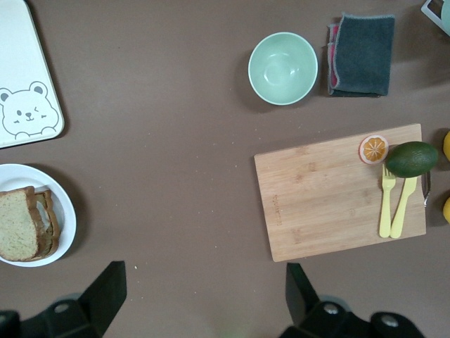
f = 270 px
How much up or down, in end-effector terms, separates the jaws' aim from the blue bowl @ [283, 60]? Answer in centimetres.
up 22.1
What's the spacing between the jaw tips and the cutting board @ [320, 193]? Answer in centimetres. Number only.
44.2
Camera view: the blue bowl left or right of the gripper?
right
By how much should the gripper move forward to bring its tips level with the blue bowl? Answer in centimetres. Number only.
35.9
